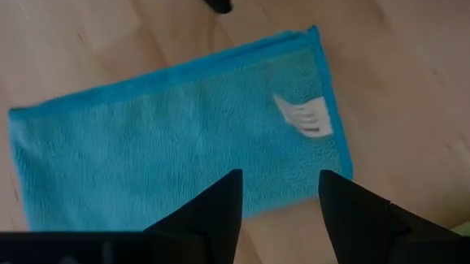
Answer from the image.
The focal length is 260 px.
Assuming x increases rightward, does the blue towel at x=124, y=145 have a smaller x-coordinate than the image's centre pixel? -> yes
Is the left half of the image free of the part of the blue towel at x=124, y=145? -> no
